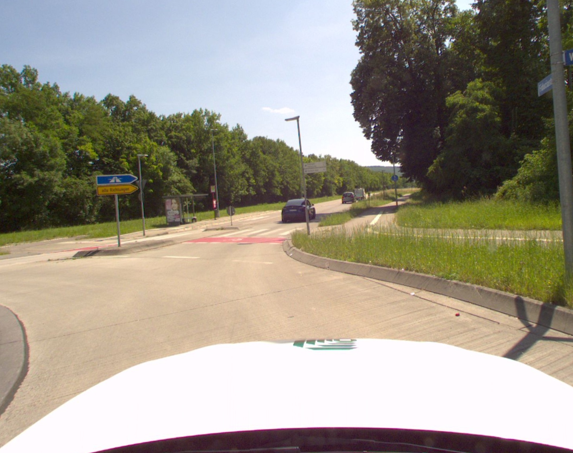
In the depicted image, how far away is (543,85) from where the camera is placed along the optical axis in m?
5.30

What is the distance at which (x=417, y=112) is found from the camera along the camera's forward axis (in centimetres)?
3822

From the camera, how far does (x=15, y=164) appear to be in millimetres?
35038

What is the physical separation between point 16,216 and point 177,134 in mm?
21500

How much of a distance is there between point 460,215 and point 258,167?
62.2m

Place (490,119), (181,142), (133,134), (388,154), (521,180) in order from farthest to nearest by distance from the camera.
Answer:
(181,142), (133,134), (388,154), (490,119), (521,180)

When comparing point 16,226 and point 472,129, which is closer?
point 472,129

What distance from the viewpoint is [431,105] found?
33.5m

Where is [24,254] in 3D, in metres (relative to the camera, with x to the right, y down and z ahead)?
(-11.37, 1.11, 18.41)

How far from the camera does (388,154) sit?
3645 cm

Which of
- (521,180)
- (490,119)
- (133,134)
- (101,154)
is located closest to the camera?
(521,180)

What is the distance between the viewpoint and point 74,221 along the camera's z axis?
1597 inches

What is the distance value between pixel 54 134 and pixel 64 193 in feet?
18.8

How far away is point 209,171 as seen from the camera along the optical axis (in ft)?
196

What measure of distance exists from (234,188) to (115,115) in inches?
818

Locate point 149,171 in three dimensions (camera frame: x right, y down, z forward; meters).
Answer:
(-14.70, -6.04, 43.74)

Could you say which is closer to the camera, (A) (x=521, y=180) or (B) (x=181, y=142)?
(A) (x=521, y=180)

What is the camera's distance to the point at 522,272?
5172mm

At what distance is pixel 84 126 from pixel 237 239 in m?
33.7

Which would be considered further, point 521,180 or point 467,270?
point 521,180

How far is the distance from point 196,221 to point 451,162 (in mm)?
21564

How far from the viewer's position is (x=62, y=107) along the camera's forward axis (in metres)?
45.8

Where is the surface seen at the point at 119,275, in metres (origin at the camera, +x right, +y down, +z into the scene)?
(-3.81, 1.07, 9.57)
